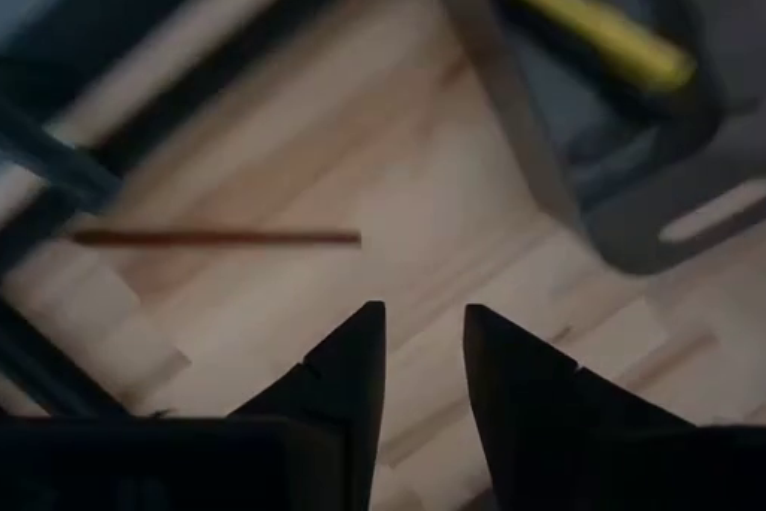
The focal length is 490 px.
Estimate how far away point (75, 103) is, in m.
0.257
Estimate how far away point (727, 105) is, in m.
0.277
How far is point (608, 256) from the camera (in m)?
0.215
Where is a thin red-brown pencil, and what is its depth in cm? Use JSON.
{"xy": [212, 238], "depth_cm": 28.0}
